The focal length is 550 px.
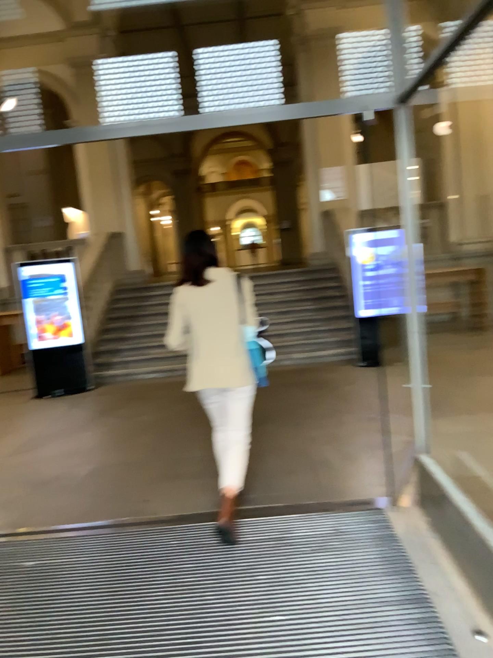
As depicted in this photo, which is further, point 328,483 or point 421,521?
point 328,483

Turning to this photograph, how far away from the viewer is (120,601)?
2576 millimetres

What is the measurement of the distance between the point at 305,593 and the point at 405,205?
214 cm

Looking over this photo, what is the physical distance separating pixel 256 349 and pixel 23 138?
5.95ft

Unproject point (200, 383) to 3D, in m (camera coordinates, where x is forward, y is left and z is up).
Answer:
(3.12, 0.27, -0.32)

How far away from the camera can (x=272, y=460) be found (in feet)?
13.7

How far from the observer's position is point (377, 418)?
4.90 metres

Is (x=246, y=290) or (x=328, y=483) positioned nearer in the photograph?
(x=246, y=290)

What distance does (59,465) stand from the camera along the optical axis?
447 centimetres

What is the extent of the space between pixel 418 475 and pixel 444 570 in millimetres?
635

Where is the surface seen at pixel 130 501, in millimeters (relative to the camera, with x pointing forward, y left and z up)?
(3682, 781, -1166)

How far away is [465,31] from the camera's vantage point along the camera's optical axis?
2.12m

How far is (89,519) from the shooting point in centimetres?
347

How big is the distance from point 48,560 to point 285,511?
1361 millimetres

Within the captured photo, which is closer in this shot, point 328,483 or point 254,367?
point 254,367

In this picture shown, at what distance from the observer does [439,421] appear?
445cm

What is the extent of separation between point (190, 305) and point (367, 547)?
1599mm

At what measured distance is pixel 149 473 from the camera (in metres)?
4.15

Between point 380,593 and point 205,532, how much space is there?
1.10m

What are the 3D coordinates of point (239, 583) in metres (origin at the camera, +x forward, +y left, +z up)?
(2.62, 0.04, -1.22)

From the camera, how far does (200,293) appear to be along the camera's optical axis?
313 cm
